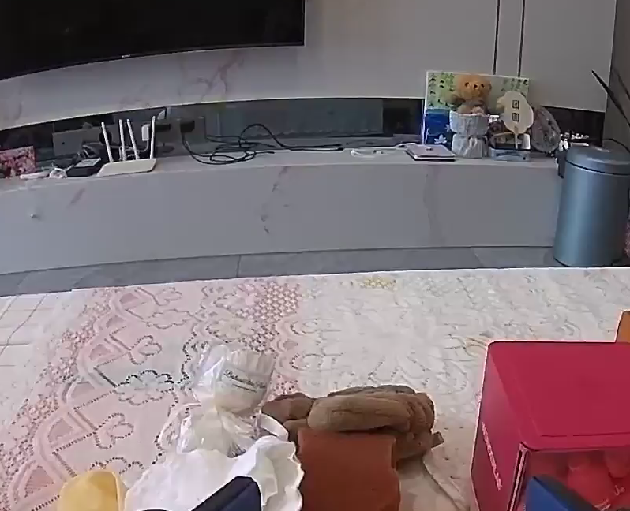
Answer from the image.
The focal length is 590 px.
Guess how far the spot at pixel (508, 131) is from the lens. 199.8 cm
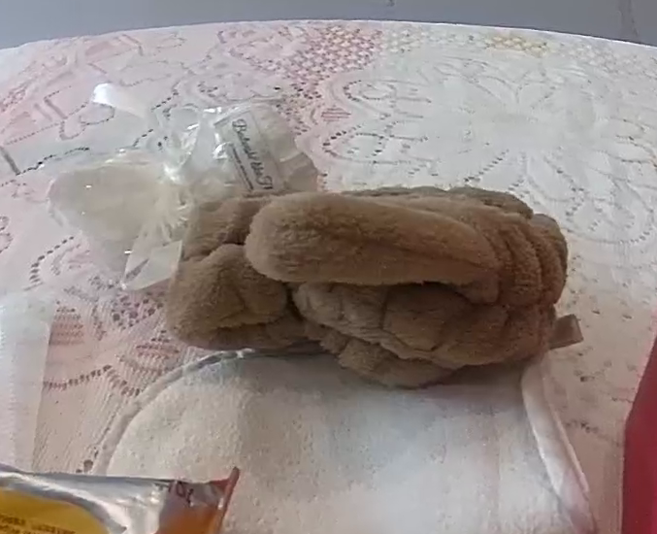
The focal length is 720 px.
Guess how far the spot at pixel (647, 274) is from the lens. 30.4 cm
